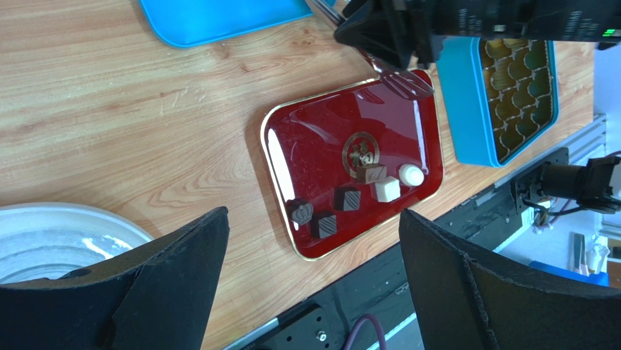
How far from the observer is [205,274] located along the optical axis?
11.7 cm

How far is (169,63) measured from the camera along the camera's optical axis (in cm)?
26.1

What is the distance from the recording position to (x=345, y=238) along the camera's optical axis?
0.36 m

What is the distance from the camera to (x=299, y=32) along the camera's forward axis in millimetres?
315

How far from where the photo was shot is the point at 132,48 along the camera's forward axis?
0.25m

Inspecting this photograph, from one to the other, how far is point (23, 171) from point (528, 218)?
72.9 cm

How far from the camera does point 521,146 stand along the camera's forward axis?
0.46 m

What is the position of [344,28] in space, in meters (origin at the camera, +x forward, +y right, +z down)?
(0.272, 0.026, -0.129)

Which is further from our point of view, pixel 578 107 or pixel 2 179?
pixel 578 107

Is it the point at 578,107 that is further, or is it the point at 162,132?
the point at 578,107

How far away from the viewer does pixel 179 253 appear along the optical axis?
0.09 m

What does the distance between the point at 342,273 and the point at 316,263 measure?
1.71 inches

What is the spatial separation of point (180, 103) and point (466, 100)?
346mm

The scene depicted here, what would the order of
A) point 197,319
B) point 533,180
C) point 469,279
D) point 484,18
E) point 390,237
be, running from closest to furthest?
1. point 469,279
2. point 197,319
3. point 484,18
4. point 390,237
5. point 533,180

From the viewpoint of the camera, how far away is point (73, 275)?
0.236ft

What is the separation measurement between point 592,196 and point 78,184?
67.8 centimetres

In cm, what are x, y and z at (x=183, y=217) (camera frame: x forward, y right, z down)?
(28.3, -11.8, 3.5)
